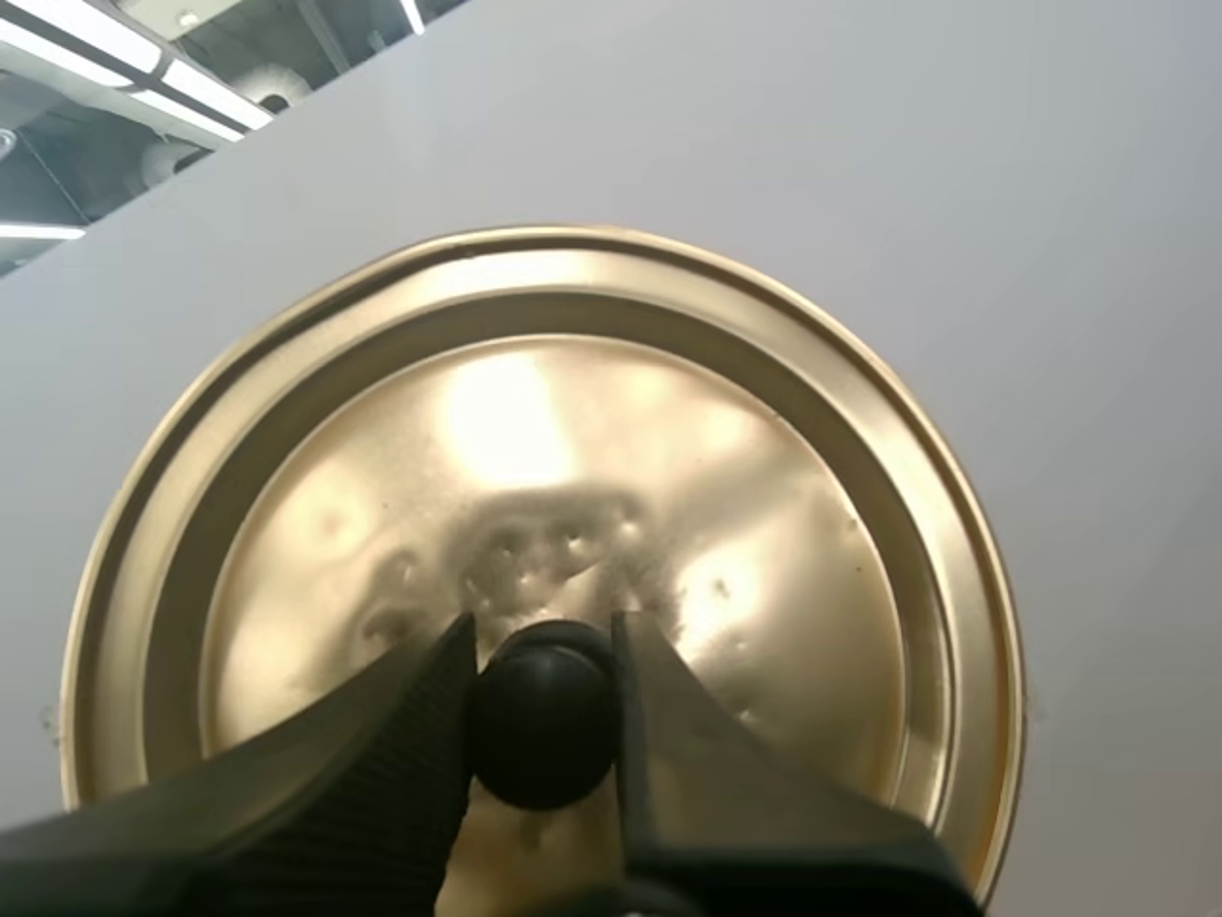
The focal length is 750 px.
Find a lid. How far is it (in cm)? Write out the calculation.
Position in the image: (520, 428)
Edges: (120, 493), (1005, 584)
Size in the image = sqrt((1005 - 120)^2 + (584 - 493)^2) = 890 px
True size ≈ 16.1 cm
Depth = focal length * true size / size in the image = 750 * 16.1 / 890 = 13.6 cm
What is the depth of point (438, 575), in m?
0.144
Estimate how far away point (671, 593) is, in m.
0.143
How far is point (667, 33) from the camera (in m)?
0.337
